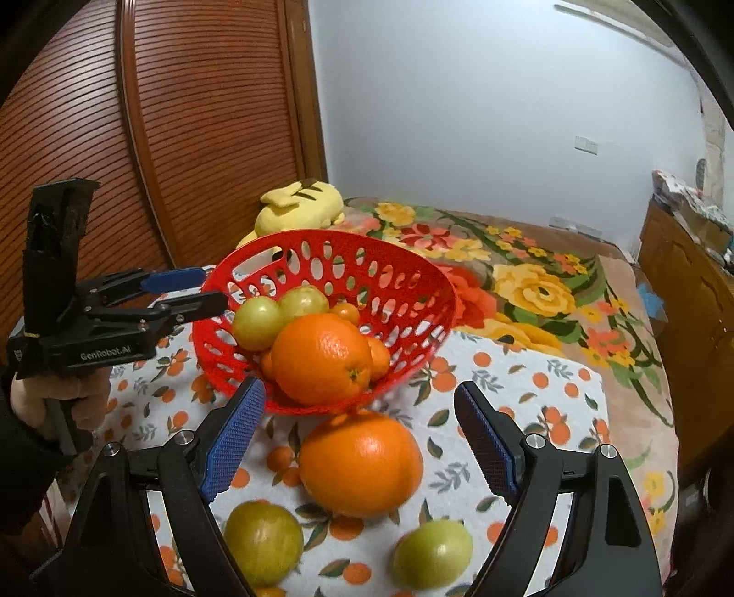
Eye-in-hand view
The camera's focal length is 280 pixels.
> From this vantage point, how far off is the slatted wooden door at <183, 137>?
64.5 cm or so.
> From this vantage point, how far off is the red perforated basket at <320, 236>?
34.1 cm or so.
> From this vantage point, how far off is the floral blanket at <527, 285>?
82.3 cm or so.
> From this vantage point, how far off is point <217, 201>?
86.1 cm or so.
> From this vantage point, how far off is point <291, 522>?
14.7 cm or so.
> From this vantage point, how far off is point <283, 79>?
89.5 cm or so.
